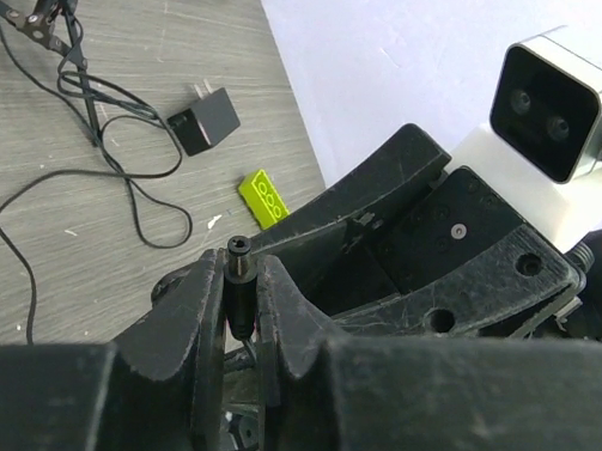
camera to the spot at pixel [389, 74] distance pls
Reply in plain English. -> The range from the camera to the spot at pixel [389, 74] is 70.7 centimeters.
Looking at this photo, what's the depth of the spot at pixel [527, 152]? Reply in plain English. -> Along the camera's viewing axis, the spot at pixel [527, 152] is 19.5 centimeters out.
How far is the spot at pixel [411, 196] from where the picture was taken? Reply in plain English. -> By my estimate, the spot at pixel [411, 196] is 20.3 centimeters from the camera.
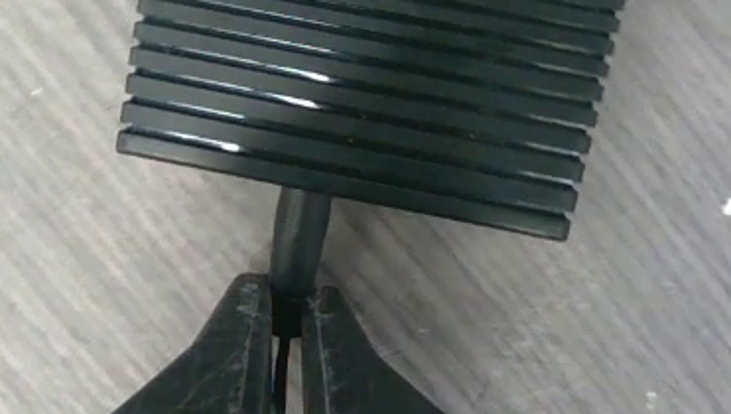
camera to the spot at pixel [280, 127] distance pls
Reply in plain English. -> The range from the camera to the spot at pixel [280, 127] is 11.7 centimeters.
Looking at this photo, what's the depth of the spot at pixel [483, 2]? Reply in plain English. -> Along the camera's viewing axis, the spot at pixel [483, 2] is 11.2 centimeters out.
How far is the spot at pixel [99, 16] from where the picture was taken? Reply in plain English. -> By my estimate, the spot at pixel [99, 16] is 14.1 centimeters from the camera.
